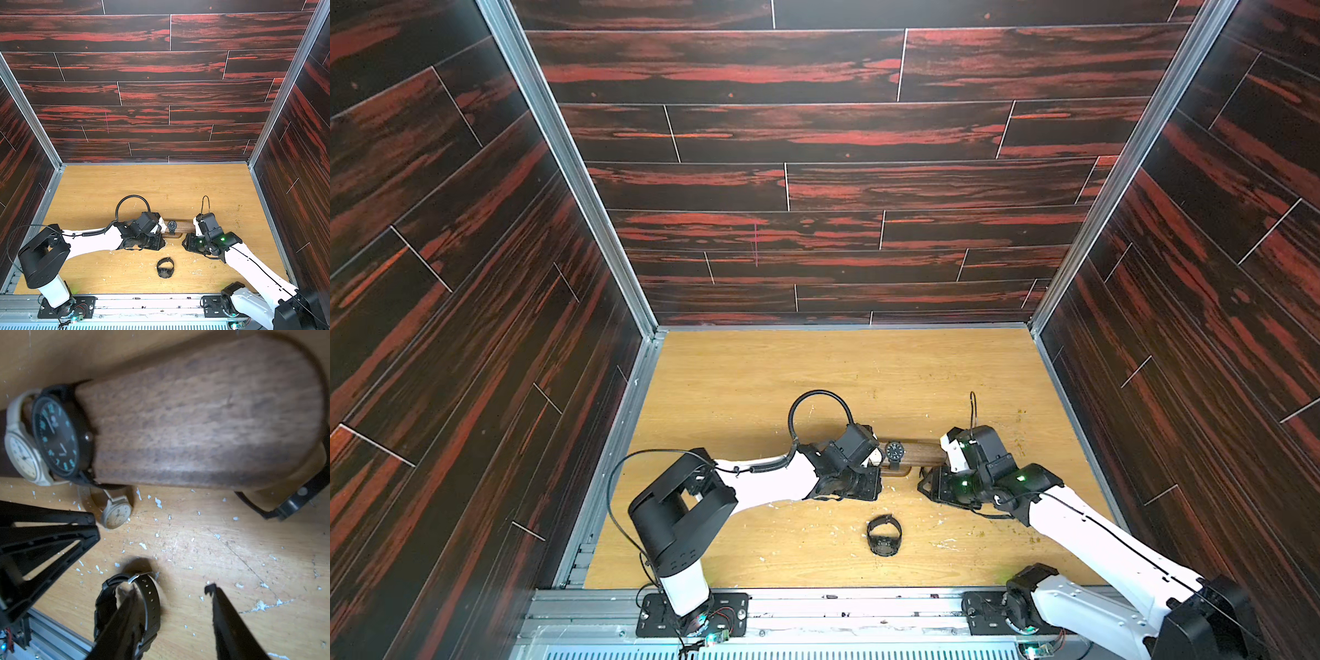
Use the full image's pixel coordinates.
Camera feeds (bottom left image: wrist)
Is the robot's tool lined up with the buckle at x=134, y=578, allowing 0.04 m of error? nope
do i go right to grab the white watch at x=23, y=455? nope
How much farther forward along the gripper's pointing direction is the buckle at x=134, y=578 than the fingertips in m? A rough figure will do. about 0.06 m
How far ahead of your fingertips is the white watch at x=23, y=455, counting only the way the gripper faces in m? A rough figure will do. about 0.05 m
